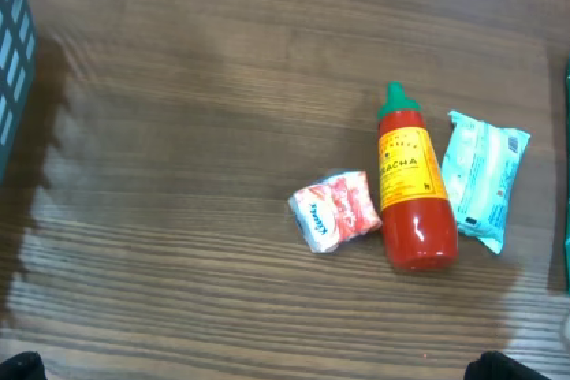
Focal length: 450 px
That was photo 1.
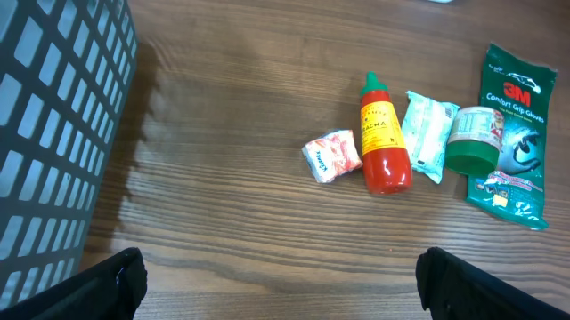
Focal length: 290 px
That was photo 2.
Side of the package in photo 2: right.
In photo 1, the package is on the right.
